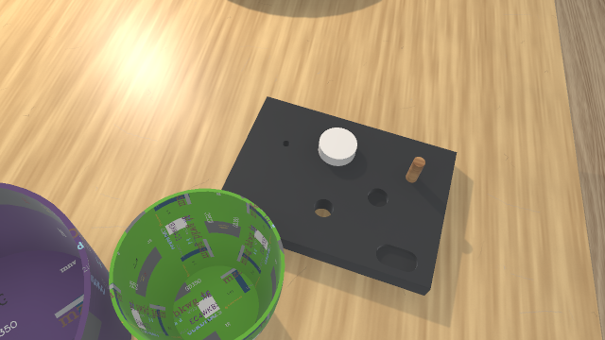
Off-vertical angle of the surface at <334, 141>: 90°
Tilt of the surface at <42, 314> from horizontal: 0°
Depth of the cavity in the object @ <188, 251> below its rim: 7 cm
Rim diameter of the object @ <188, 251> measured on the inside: 7 cm
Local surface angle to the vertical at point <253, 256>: 13°
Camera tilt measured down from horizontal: 59°
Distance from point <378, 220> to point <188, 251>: 12 cm
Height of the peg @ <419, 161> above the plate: 2 cm
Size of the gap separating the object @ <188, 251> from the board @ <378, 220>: 2 cm
